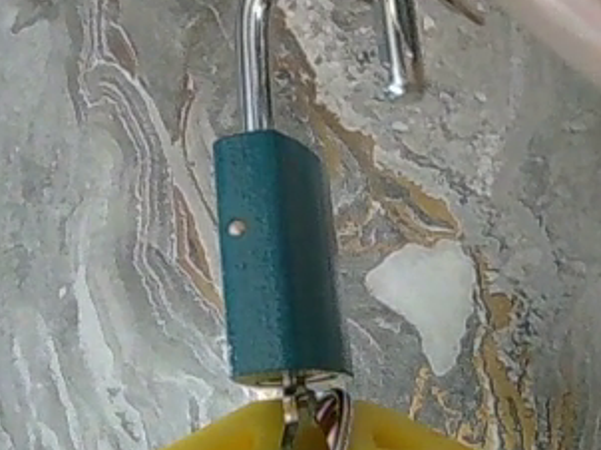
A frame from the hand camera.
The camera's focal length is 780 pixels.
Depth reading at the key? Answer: 8.7 centimeters
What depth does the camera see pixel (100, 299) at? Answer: 17.0 centimeters
